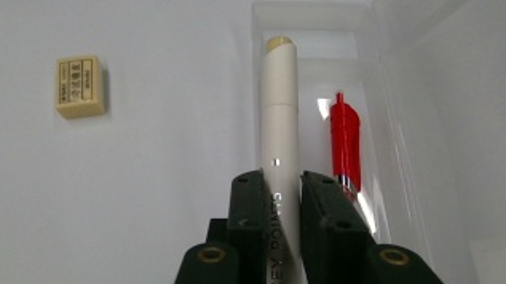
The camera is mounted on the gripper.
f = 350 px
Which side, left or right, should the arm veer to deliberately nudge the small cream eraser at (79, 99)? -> left
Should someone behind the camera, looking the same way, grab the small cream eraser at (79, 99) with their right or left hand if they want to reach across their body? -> right
